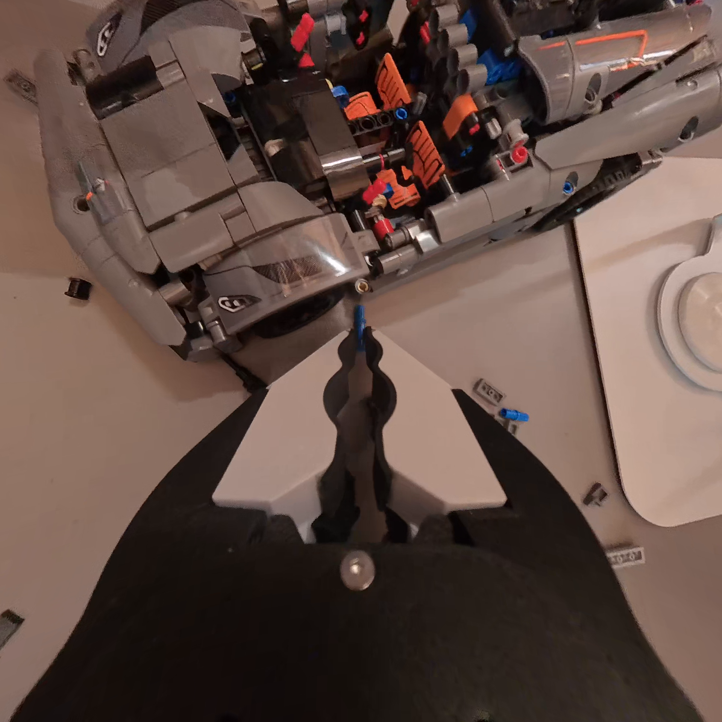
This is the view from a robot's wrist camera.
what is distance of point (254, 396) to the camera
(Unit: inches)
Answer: 3.6 in
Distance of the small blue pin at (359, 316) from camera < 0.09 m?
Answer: No
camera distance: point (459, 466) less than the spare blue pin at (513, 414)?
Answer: Yes
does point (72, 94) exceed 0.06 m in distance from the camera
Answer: Yes
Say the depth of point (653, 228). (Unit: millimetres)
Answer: 193 mm
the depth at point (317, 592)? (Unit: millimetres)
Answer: 47 mm
